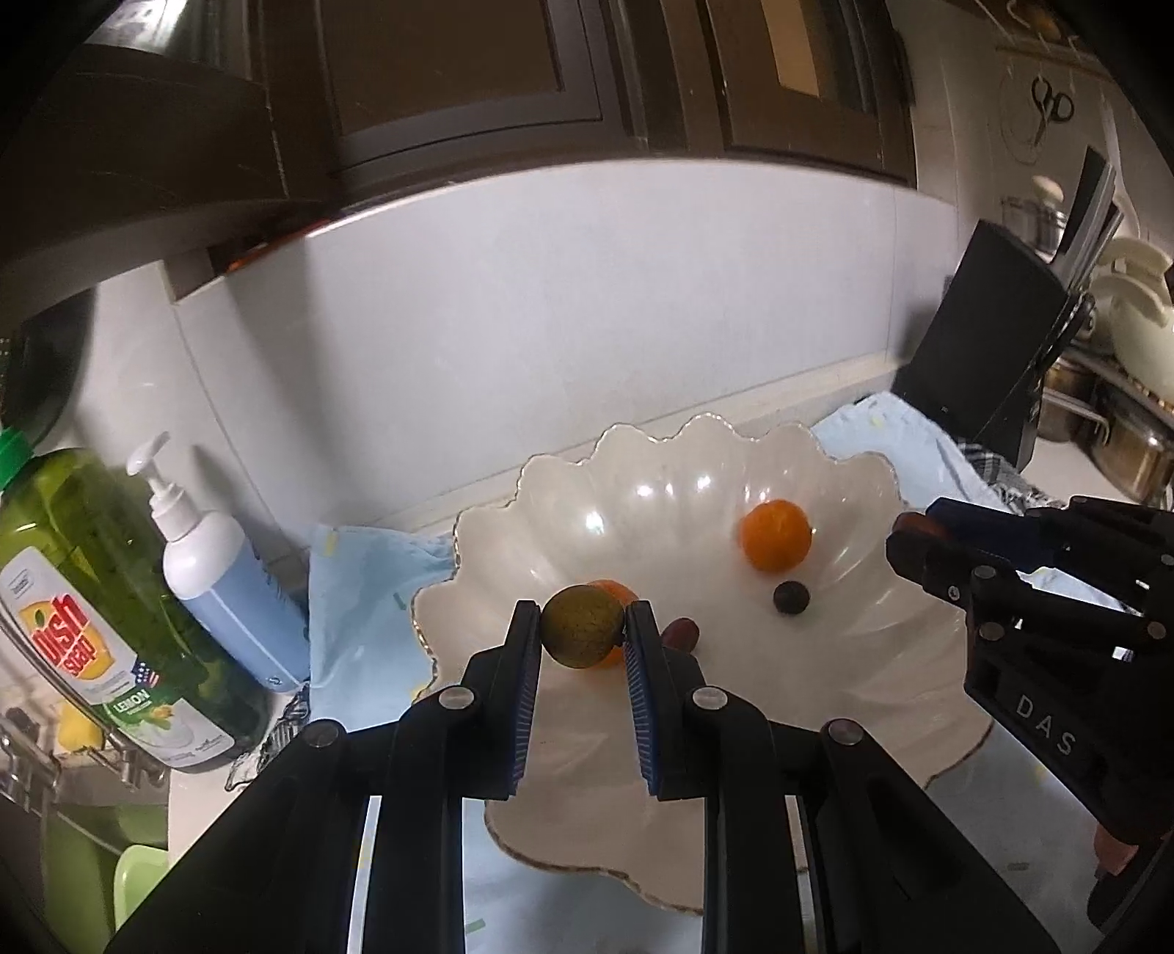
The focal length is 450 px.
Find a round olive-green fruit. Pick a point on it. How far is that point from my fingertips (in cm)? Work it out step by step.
Where the fingertips would meet: pixel (581, 617), depth ≈ 13.1 cm
Round olive-green fruit: pixel (582, 626), depth ≈ 10.9 cm
Ahead = object depth - fingertip depth = 10.9 - 13.1 = -2.2 cm
Right of the fingertips ≈ 0.0 cm
Down from the fingertips ≈ -0.3 cm
Straight-line distance = √(ahead² + right² + down²) = √((-2.2)² + 0.0² + (-0.3)²) = 2.2 cm
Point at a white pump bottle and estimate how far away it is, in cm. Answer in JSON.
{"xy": [213, 580], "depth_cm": 17.7}
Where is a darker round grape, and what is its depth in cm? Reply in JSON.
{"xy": [791, 596], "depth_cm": 23.2}
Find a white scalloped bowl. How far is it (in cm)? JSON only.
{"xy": [661, 500], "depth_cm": 29.8}
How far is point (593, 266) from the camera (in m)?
0.248
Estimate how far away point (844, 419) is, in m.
0.358
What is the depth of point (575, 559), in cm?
28.1
